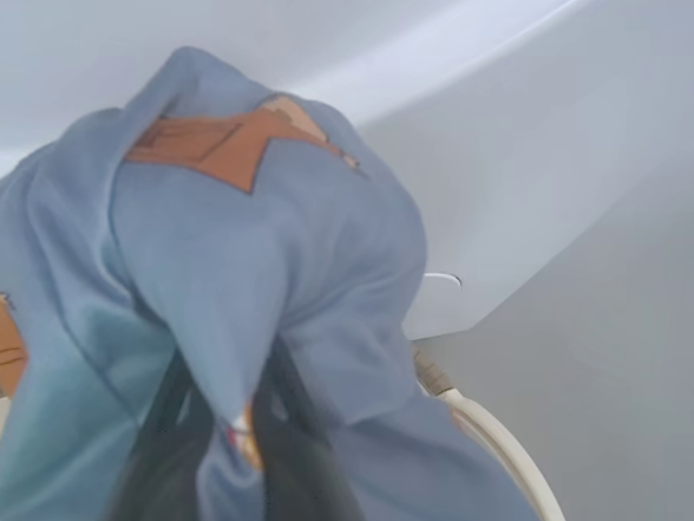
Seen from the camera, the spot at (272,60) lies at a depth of 16.6cm.
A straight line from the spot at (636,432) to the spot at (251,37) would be 39.7cm long.
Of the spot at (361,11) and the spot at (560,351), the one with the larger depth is the spot at (560,351).
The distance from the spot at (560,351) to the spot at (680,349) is 10.1cm.
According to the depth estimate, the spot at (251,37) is 15.6cm from the camera.
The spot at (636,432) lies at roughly 43.3cm from the camera.
